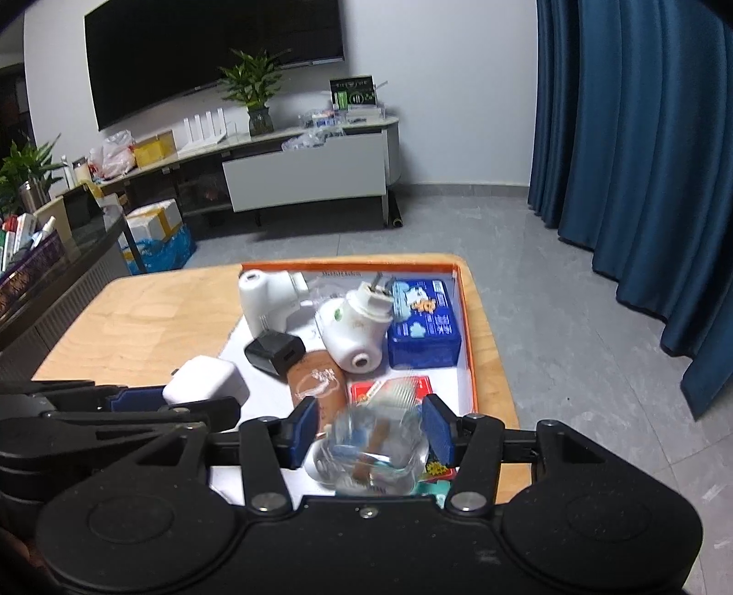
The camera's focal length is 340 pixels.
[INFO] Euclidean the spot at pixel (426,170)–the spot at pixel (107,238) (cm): 143.0
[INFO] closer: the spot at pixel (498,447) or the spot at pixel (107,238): spot at pixel (498,447)
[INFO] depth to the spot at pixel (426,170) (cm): 155.4
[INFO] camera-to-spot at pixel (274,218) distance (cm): 154.4
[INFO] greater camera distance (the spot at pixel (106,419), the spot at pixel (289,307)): spot at pixel (289,307)
